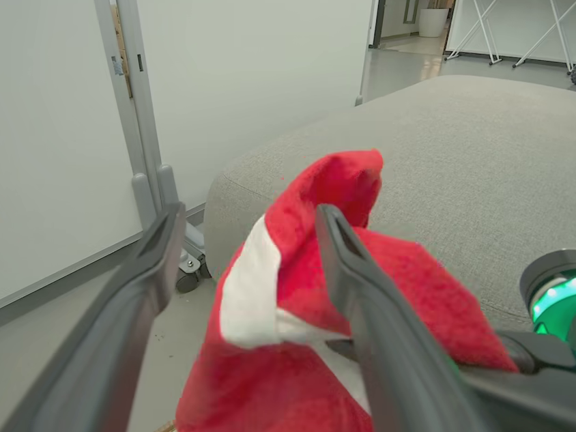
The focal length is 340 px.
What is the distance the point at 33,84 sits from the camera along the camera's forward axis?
0.514m

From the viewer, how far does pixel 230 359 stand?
12.4 cm

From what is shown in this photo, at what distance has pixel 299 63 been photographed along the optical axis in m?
1.031

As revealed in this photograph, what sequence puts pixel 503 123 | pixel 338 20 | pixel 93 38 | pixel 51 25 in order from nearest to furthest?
pixel 51 25 < pixel 93 38 < pixel 503 123 < pixel 338 20

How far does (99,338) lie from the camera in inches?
2.36

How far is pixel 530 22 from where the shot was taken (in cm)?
311.6

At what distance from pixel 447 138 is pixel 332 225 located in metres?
0.601

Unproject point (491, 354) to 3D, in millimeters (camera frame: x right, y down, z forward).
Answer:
(66, 45, 119)

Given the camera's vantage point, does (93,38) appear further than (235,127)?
No

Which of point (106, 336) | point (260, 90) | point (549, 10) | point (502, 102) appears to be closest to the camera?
point (106, 336)

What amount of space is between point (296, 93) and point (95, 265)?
30.94 inches

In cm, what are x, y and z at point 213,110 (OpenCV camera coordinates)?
(-19.3, -27.5, 84.2)

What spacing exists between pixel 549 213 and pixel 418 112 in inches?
14.48

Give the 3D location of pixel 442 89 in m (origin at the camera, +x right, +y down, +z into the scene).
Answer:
(0.402, -0.332, 0.912)

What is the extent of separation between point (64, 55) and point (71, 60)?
14mm

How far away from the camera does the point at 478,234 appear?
1.337 feet

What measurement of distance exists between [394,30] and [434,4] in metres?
0.712

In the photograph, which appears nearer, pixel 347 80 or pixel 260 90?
pixel 260 90

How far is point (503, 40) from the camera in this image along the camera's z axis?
130.68 inches

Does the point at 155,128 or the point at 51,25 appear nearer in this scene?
the point at 51,25

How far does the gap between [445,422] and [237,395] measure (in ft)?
0.322

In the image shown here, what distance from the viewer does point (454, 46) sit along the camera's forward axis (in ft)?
11.872

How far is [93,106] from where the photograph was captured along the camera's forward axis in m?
0.610
